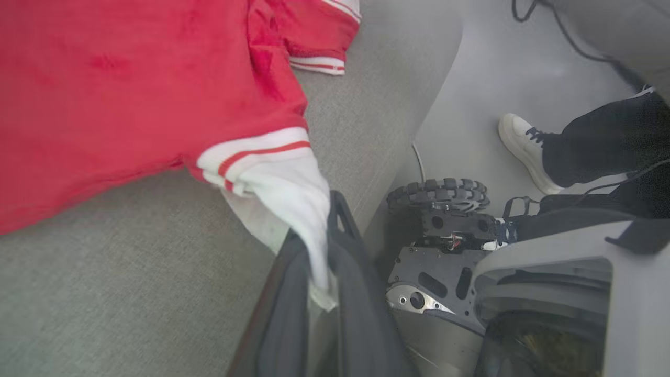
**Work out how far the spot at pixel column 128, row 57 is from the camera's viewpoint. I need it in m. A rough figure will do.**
Around 0.18 metres.

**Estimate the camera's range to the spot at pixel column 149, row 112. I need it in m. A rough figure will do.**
0.18 metres, roughly.

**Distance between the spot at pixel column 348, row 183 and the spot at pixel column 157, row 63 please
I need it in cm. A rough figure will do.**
Around 18 centimetres, point to point.

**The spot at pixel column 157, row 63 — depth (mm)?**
Looks like 188 millimetres.

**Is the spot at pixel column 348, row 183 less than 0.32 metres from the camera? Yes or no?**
yes

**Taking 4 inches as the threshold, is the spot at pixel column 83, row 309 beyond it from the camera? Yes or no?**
yes

